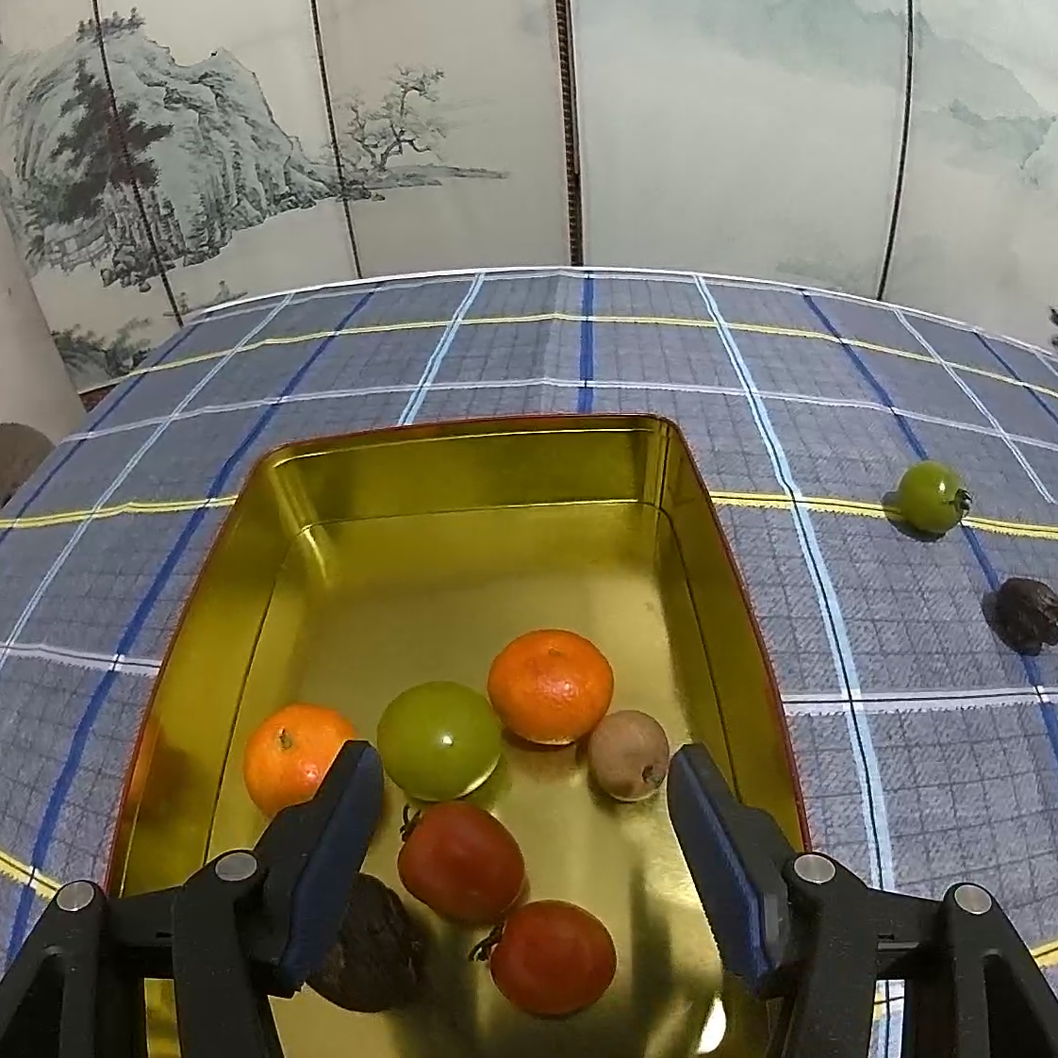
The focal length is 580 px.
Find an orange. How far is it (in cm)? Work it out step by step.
Location: (548, 684)
Endpoints: (507, 728), (592, 643)
Apparent span = √((592 − 507)² + (728 − 643)²) = 120 px
Actual span ≈ 3.7 cm
Depth = focal length × actual span ÷ apparent span = 580 × 3.7 ÷ 120 = 17.9 cm
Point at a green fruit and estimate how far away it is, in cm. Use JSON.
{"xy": [931, 491], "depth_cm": 22.0}
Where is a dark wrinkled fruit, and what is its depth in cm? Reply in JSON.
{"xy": [375, 965], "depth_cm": 12.1}
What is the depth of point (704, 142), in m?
0.59
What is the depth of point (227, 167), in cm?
81.1
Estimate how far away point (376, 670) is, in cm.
21.0
